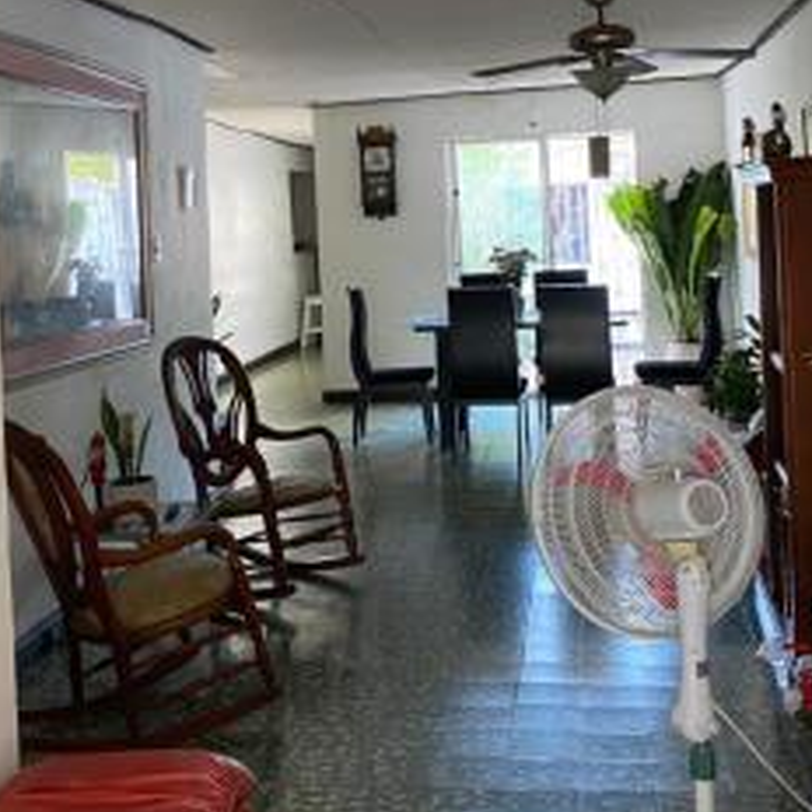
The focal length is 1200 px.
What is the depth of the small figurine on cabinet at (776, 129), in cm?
411.3
